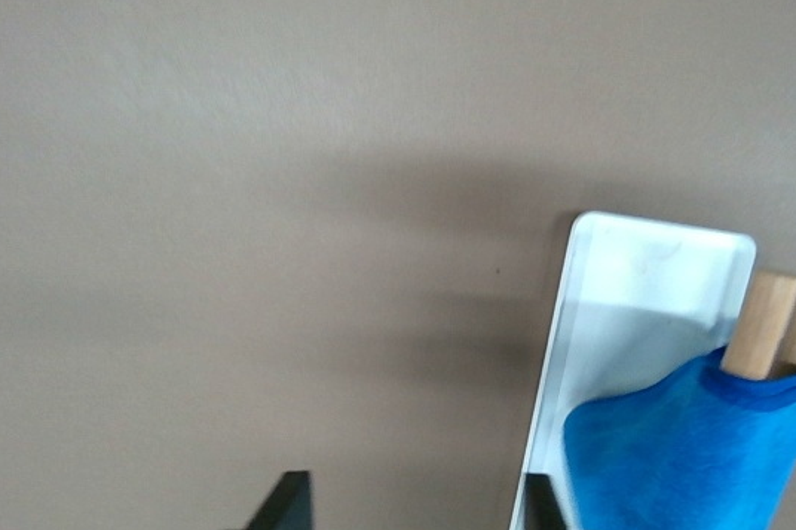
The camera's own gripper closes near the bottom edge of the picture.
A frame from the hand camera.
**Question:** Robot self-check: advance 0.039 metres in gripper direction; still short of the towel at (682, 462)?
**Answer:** Yes.

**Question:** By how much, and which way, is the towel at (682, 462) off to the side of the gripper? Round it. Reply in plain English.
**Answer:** 0.10 metres right, approximately.

